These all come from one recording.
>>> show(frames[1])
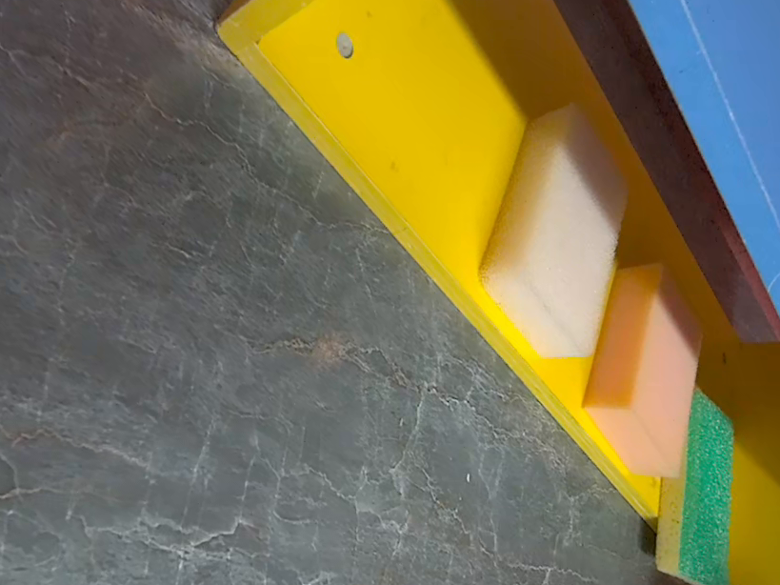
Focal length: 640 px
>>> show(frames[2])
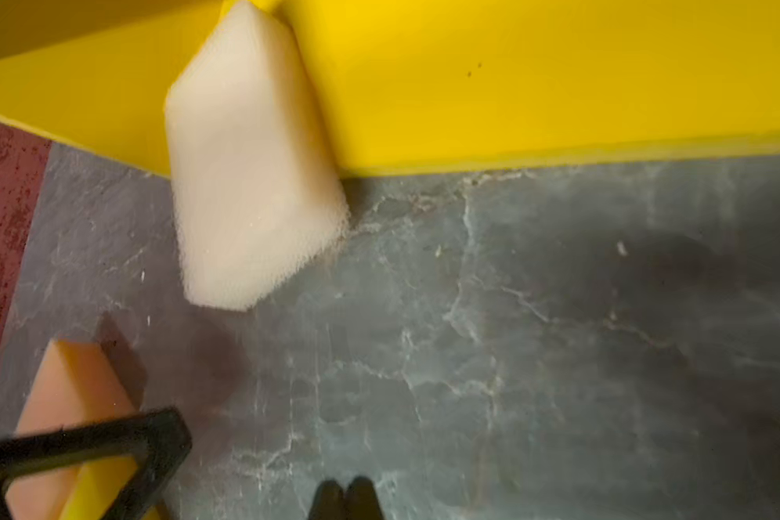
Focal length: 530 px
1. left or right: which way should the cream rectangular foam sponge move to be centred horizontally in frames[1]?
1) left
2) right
1
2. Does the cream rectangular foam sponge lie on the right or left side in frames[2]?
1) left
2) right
1
